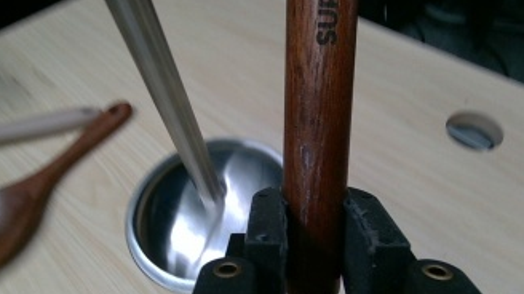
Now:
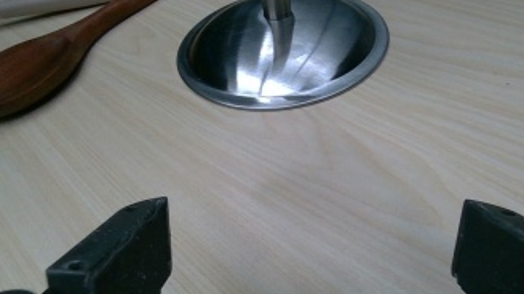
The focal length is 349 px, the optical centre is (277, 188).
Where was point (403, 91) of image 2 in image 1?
hidden
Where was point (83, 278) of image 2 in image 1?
on the gripper
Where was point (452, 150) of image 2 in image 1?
out of view
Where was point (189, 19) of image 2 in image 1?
[141, 164]
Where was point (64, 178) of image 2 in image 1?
out of view
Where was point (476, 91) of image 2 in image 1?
hidden
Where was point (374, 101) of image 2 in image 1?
hidden
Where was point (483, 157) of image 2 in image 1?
out of view
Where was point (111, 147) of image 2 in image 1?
out of view
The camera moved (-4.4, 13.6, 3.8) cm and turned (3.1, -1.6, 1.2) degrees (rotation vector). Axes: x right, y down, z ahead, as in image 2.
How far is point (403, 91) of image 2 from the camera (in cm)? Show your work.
In image 1: hidden, so can't triangulate
Depth by eye ≈ 20.1 cm
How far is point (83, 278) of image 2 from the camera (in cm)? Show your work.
In image 1: it moves with the camera, so can't triangulate
Depth by eye ≈ 5.0 cm
